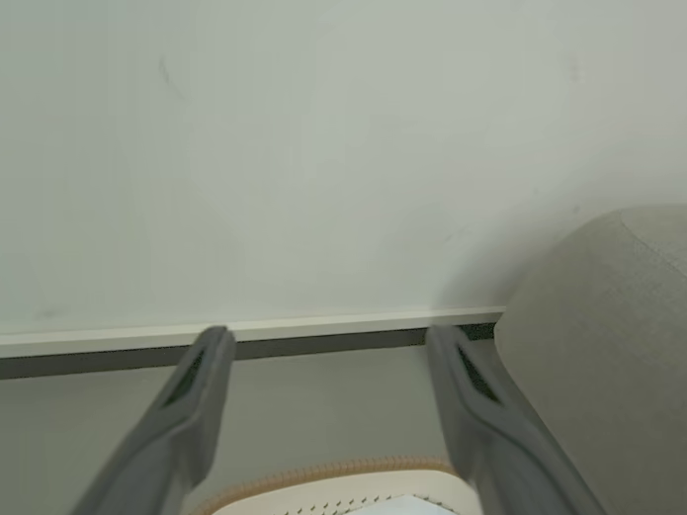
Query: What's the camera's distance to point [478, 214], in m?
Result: 0.667 metres
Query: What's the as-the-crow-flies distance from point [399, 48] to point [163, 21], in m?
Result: 0.220 metres
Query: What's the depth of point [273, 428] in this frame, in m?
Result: 0.592 metres
